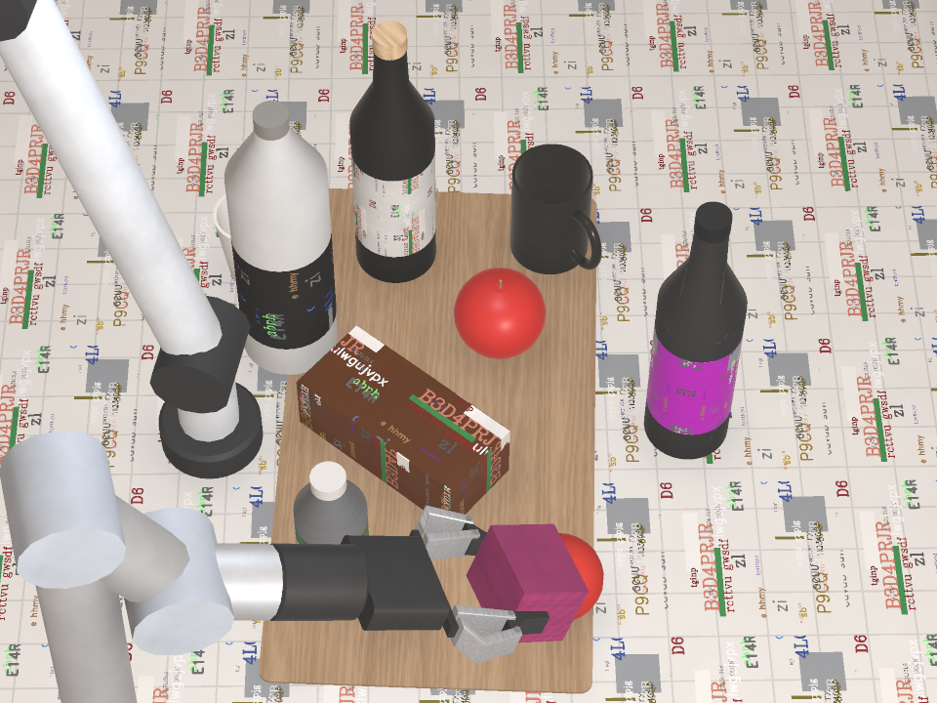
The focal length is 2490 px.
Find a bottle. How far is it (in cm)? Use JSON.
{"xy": [696, 344], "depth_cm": 208.7}
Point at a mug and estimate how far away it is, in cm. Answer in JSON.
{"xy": [552, 211], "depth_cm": 227.0}
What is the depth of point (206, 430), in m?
2.18
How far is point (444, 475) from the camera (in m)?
2.14
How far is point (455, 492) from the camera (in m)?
2.14
